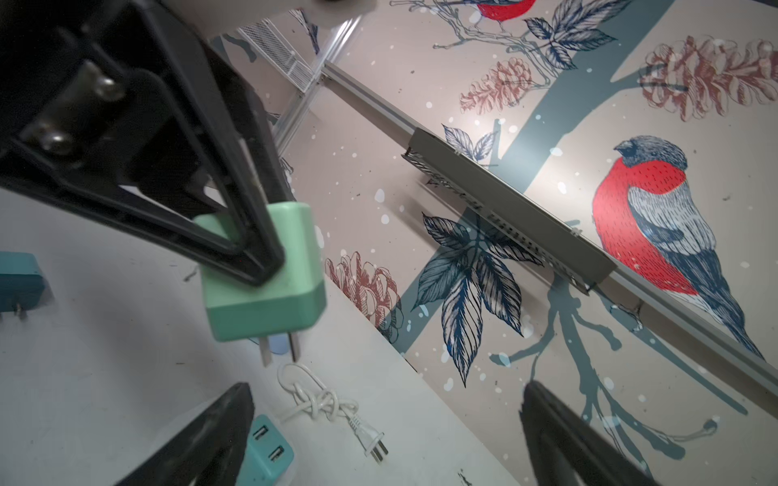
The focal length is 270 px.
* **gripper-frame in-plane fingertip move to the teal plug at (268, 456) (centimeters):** left: 8; down: 13
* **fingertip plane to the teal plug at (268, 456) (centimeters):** 5
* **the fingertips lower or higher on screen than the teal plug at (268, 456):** higher
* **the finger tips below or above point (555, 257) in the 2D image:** below
